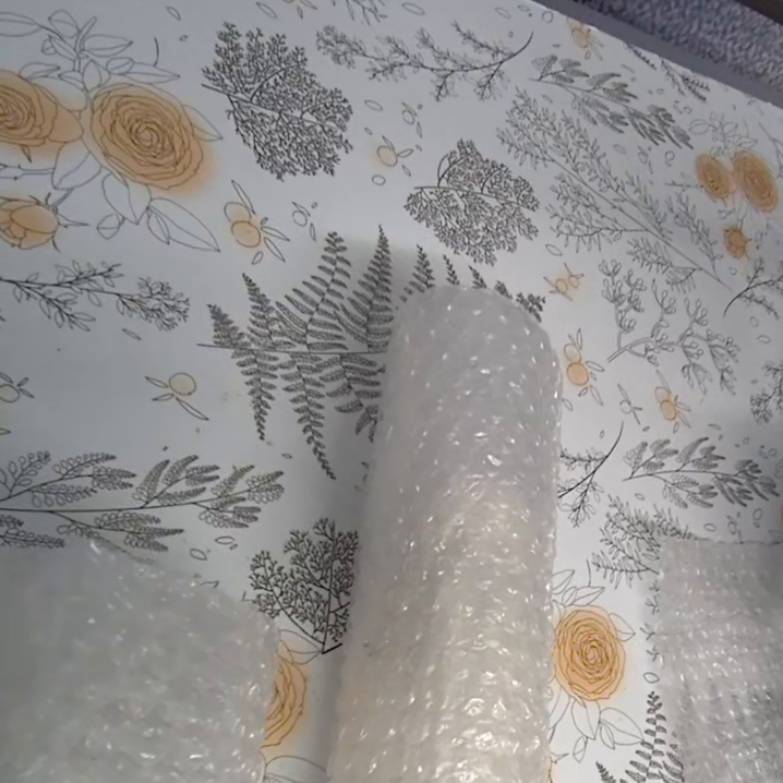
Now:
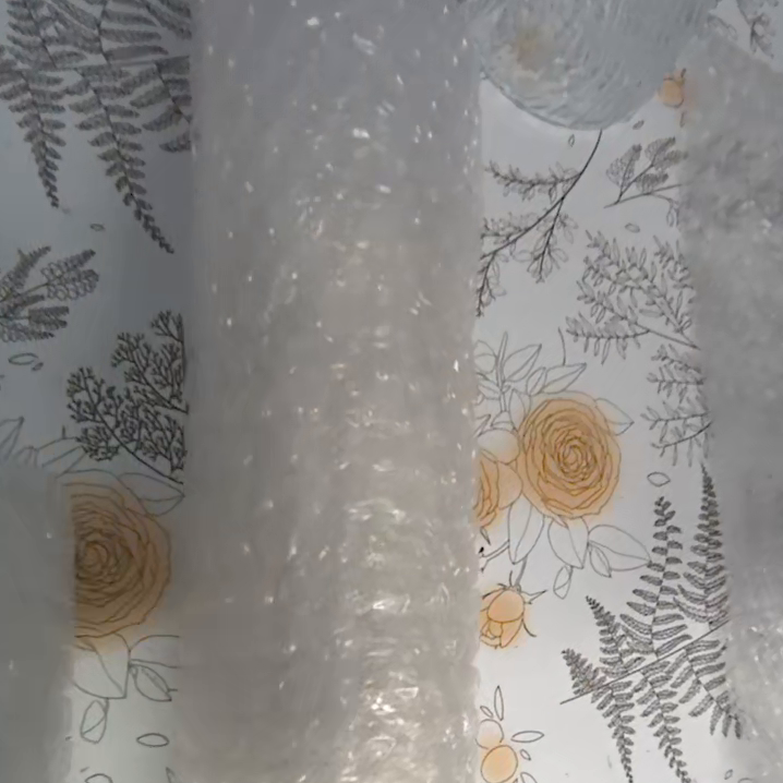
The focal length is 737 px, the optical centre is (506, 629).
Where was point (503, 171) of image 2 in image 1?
[561, 452]
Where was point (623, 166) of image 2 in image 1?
[635, 454]
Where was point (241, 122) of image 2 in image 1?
[432, 420]
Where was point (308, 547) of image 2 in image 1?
[455, 700]
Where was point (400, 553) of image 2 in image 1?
[514, 710]
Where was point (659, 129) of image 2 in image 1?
[659, 432]
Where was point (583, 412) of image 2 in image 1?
[601, 622]
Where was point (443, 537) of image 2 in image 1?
[535, 702]
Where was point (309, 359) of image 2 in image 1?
[467, 574]
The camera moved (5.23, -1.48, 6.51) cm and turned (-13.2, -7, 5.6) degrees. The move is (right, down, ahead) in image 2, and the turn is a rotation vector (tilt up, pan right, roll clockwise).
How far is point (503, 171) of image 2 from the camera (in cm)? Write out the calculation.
Same point in image 1: (561, 452)
Lens distortion: small, but non-square pixels can throw off triangulation
Depth ~ 24.4 cm
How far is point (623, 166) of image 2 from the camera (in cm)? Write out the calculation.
Same point in image 1: (635, 454)
Lens distortion: small, but non-square pixels can throw off triangulation
Depth ~ 26.3 cm
